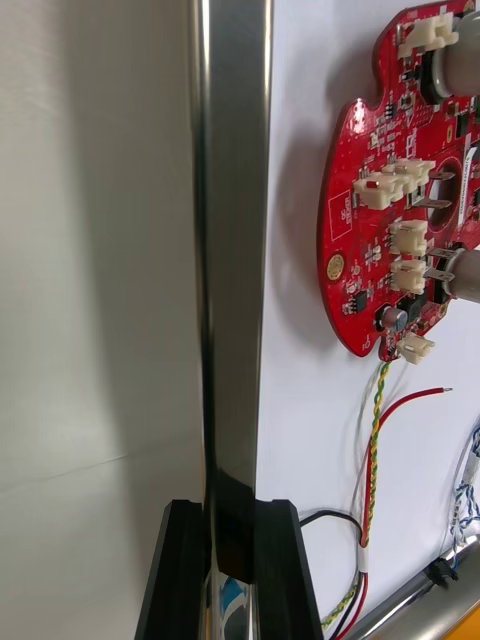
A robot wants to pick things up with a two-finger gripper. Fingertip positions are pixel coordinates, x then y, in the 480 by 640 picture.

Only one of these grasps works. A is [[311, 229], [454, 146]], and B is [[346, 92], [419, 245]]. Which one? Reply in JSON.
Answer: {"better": "A", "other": "blocked"}

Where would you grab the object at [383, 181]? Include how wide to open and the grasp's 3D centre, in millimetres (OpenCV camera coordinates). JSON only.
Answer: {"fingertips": [[385, 133], [391, 222]], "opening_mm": 32, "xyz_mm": [55, -49, 138]}

